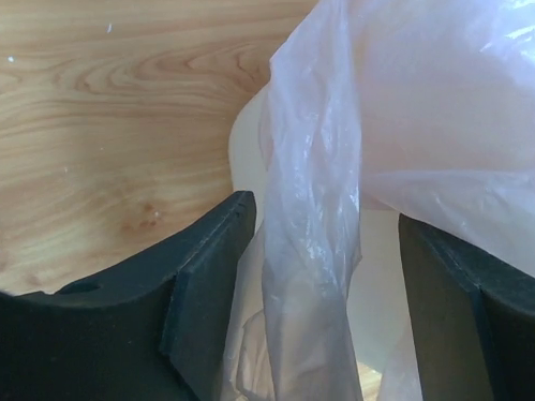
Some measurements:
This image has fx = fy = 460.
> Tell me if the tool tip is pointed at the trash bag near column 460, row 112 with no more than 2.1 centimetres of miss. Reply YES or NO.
NO
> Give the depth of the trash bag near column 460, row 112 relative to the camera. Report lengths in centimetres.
14.5 centimetres
